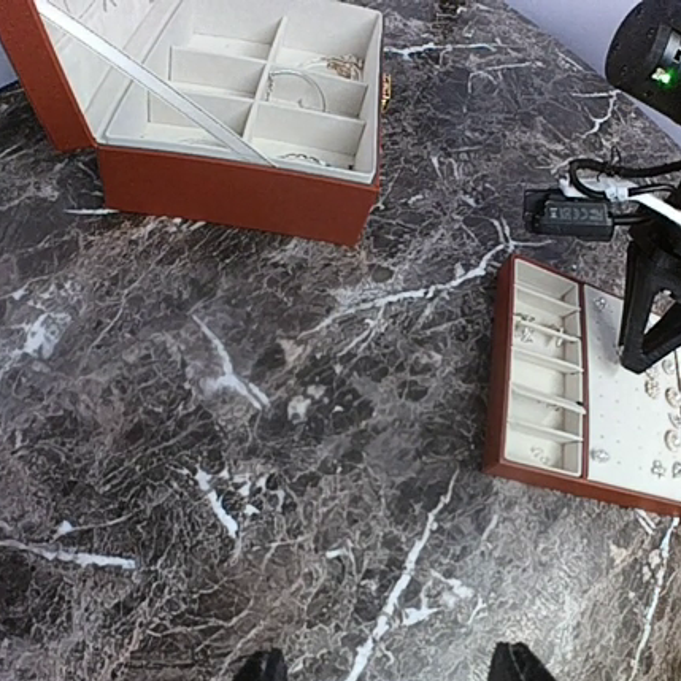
Seen from the camera, to align the gripper with the jewelry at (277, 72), should I move the gripper right or left?
1. left
2. right
1.
Which vertical edge of the frame is not the closest one to the box at (584, 427), left or right?
1. left
2. right
1.
